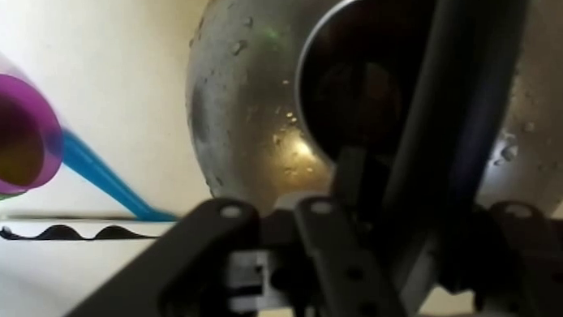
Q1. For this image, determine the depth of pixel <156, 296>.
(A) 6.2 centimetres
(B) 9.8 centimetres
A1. B

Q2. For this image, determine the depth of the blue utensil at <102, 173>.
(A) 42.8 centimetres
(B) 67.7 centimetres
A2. A

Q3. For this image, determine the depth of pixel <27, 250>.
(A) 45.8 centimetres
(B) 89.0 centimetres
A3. A

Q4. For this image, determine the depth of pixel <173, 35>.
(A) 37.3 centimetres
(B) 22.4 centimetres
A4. A

